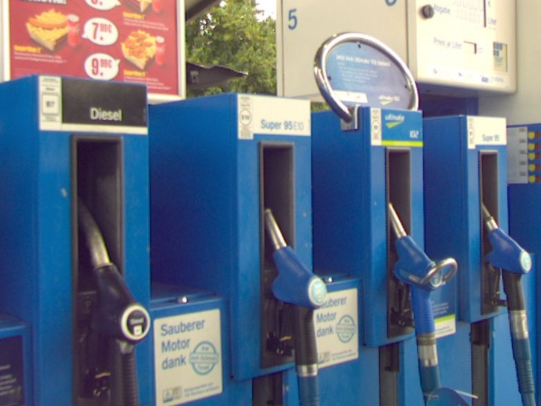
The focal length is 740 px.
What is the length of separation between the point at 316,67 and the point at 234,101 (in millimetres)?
285

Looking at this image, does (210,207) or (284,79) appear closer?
(284,79)

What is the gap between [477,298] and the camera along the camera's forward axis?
9.82 metres

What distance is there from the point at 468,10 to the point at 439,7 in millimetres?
290

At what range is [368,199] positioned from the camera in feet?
7.28

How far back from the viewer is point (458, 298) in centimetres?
1001

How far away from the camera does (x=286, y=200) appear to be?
2023 millimetres

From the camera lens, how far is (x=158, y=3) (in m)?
1.54

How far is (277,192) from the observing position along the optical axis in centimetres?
201

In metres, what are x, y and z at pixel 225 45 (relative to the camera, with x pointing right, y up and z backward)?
(-0.10, 0.32, -1.55)

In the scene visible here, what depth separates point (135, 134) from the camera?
120cm

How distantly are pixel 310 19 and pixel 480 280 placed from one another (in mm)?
9933

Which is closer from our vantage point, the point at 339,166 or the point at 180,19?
the point at 180,19

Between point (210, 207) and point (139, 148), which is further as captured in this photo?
point (210, 207)

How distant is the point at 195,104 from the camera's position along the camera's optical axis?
5.68 feet

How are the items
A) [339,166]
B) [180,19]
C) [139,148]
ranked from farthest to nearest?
[339,166] > [180,19] > [139,148]

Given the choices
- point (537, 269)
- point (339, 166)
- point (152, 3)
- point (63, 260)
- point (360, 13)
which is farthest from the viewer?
point (537, 269)

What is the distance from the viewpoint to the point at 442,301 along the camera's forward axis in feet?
31.7

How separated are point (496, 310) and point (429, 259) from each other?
5458 mm

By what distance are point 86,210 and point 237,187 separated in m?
0.41

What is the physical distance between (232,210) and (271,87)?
1.55 ft

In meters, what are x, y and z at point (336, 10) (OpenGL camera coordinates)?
(0.19, 0.54, -2.16)

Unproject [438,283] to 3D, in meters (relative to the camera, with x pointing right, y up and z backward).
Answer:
(2.57, -1.18, -11.52)
